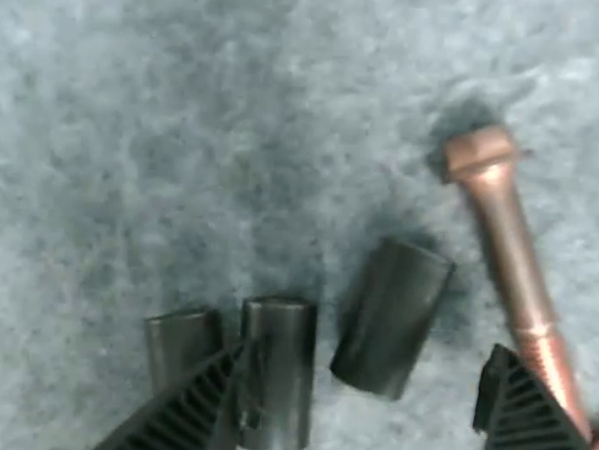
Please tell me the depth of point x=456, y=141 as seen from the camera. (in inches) about 4.8 in
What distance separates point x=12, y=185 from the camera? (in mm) about 147 mm
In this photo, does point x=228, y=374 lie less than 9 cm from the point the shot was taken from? no
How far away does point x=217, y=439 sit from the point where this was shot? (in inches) about 3.8 in
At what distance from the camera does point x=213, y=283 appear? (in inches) about 5.5 in
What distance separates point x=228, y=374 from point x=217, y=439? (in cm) about 1.6 cm
